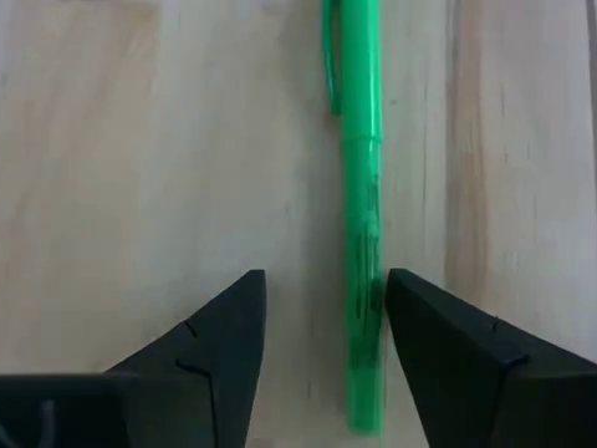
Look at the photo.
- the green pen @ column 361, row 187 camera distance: 102 millimeters.
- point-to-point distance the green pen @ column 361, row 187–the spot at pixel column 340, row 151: 15 millimeters.
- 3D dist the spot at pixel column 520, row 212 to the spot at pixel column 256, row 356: 79 millimeters.
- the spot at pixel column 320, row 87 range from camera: 115 millimeters.
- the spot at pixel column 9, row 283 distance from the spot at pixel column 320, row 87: 99 millimeters.
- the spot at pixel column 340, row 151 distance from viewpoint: 112 millimeters.
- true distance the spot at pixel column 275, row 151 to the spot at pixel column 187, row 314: 49 millimeters.
